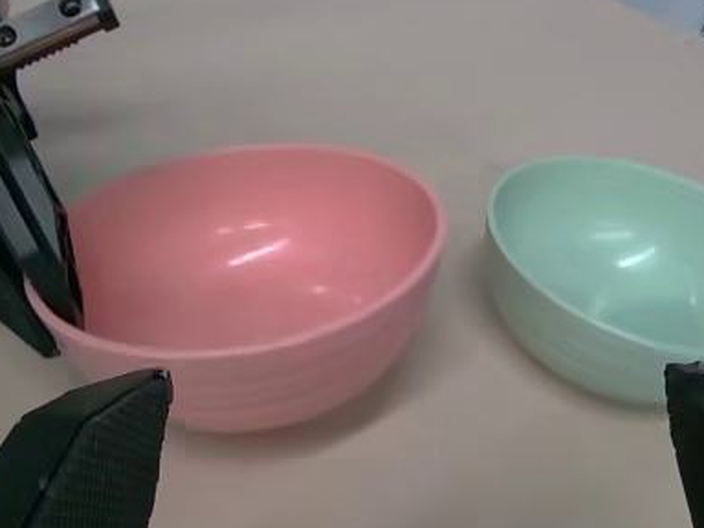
- Is the point at (x=624, y=356) in front of the point at (x=35, y=46), as seen from the camera? Yes or no?
- No.
- Is it the point at (x=197, y=253) or the point at (x=32, y=231) that's closer to the camera?
- The point at (x=32, y=231).
- what depth is the point at (x=521, y=395) at
- 0.272 metres.
- camera to the point at (x=543, y=193) distance pls
- 0.320 metres.
- Camera distance of the point at (x=340, y=420)?
- 0.253 metres.
